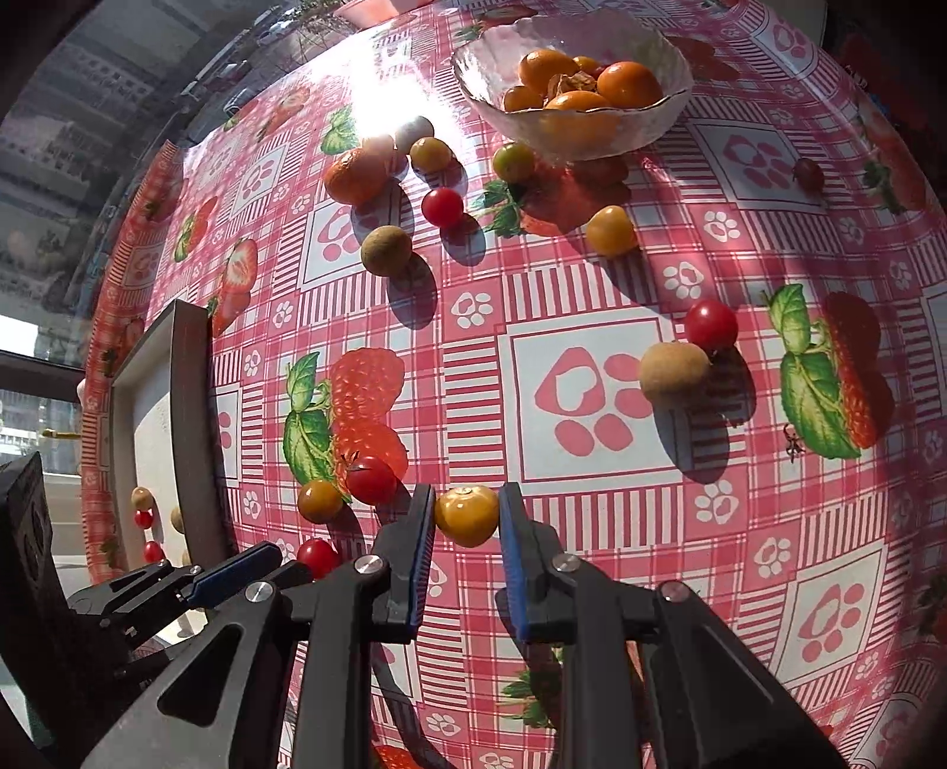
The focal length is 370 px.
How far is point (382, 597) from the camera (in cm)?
7.2
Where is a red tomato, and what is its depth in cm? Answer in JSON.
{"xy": [711, 324], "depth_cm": 10.9}
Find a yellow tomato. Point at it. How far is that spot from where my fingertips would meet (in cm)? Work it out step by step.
Where the fingertips would meet: pixel (467, 504), depth ≈ 12.9 cm
Yellow tomato: pixel (468, 513), depth ≈ 10.8 cm
Ahead = object depth - fingertip depth = 10.8 - 12.9 = -2.1 cm
Right of the fingertips ≈ 0.0 cm
Down from the fingertips ≈ -0.3 cm
Total distance = sqrt(ahead^2 + right^2 + down^2) = sqrt((-2.1)^2 + 0.0^2 + (-0.3)^2) = 2.1 cm
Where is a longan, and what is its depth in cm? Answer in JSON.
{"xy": [673, 374], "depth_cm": 11.1}
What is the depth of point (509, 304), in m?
0.157
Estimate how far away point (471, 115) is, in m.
0.182
